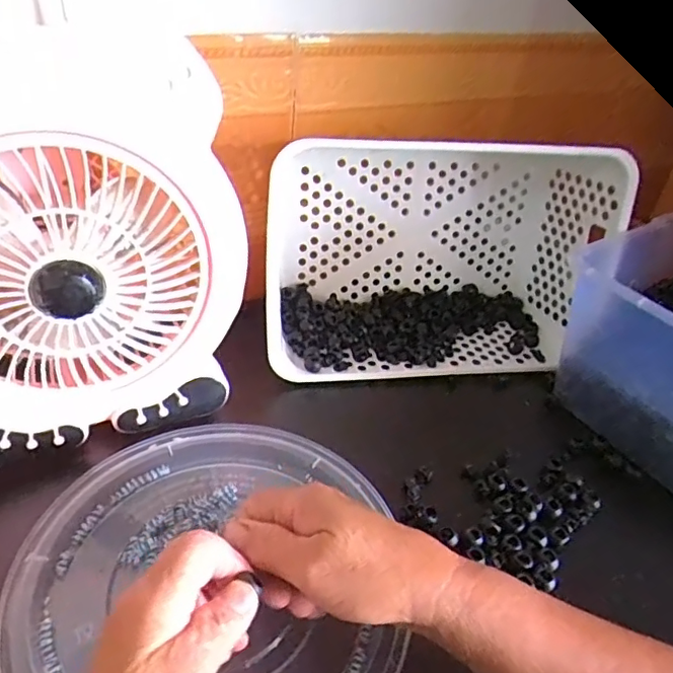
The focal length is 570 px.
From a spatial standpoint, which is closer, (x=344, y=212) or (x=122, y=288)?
(x=122, y=288)

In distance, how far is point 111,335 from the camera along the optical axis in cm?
40.2

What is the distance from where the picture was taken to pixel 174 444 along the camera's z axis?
433 mm

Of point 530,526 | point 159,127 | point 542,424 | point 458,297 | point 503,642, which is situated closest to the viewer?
point 503,642

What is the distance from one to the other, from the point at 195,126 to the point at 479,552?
34.2 cm

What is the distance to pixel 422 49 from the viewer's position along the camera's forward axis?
55.1 centimetres

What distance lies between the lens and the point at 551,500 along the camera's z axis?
1.394 ft

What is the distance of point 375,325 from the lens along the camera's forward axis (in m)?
0.584

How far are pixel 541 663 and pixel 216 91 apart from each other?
0.372 metres

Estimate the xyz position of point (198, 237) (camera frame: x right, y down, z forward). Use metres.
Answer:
(-0.097, -0.069, 0.400)

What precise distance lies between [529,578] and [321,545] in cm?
17.0

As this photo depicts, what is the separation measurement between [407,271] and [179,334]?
27.4 cm

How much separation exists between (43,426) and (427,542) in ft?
0.940

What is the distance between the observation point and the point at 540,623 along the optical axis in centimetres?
27.6

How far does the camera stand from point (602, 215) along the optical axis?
54.0cm

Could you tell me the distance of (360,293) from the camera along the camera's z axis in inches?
24.06

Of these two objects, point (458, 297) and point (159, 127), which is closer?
point (159, 127)

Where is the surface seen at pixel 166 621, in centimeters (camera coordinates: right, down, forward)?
(-7.4, 12.4, 24.7)

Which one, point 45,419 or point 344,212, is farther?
point 344,212

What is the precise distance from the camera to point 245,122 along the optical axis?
0.507 metres

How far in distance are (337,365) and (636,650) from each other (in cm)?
31.2

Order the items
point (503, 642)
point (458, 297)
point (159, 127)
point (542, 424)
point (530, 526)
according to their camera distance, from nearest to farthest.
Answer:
point (503, 642) < point (159, 127) < point (530, 526) < point (542, 424) < point (458, 297)

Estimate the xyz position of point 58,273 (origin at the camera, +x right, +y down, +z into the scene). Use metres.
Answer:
(-0.172, -0.039, 0.352)
